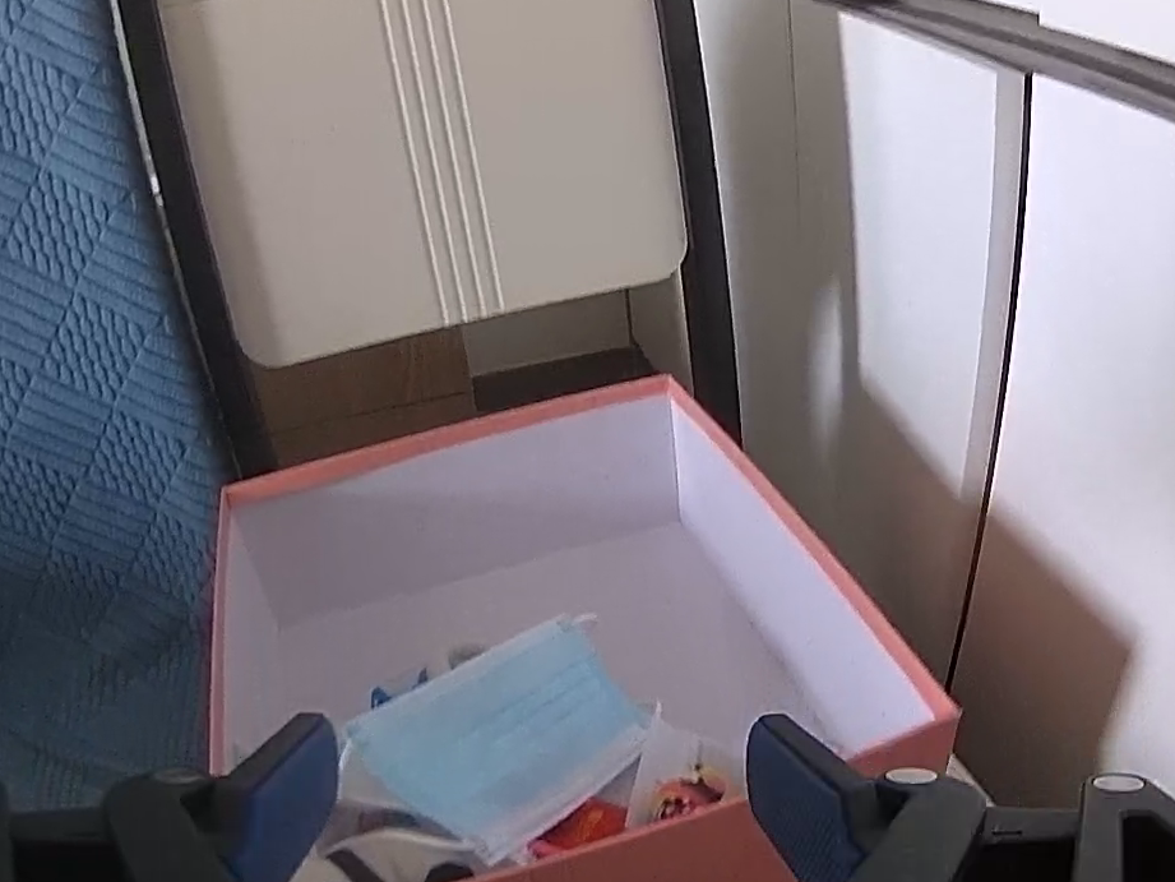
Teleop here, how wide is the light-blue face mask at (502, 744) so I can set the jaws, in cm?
9.1

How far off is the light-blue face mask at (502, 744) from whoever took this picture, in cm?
45.4

